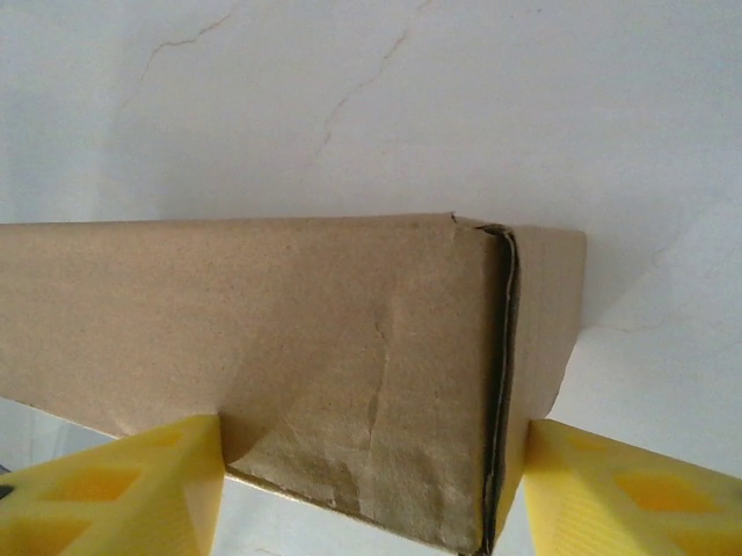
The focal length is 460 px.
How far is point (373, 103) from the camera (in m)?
0.241
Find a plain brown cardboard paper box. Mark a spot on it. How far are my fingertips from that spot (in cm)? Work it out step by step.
Where the fingertips would meet: pixel (375, 440), depth: about 9.4 cm
Plain brown cardboard paper box: pixel (375, 358), depth: about 7.5 cm
Ahead = object depth - fingertip depth = 7.5 - 9.4 = -1.9 cm
Right of the fingertips: about 0.0 cm
Down from the fingertips: about -2.0 cm
Distance = sqrt(ahead^2 + right^2 + down^2) = sqrt((-1.9)^2 + 0.0^2 + (-2.0)^2) = 2.8 cm
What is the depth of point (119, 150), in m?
0.343
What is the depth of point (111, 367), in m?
0.112
